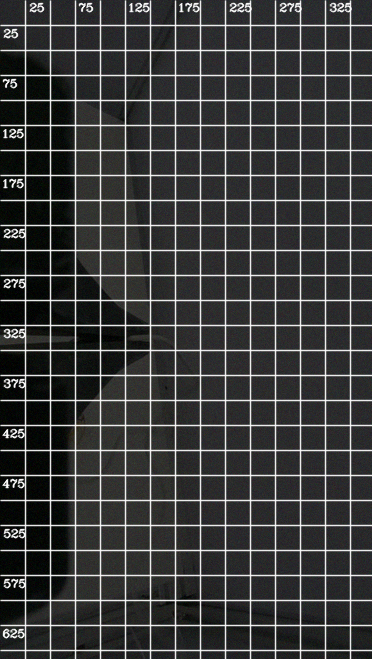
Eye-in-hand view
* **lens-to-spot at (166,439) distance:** 663 millimetres
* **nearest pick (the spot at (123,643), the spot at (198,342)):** the spot at (123,643)
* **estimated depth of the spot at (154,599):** 538 millimetres
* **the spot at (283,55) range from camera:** 590 millimetres
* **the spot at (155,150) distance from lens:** 908 millimetres
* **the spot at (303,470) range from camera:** 457 millimetres
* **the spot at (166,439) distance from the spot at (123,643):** 292 millimetres
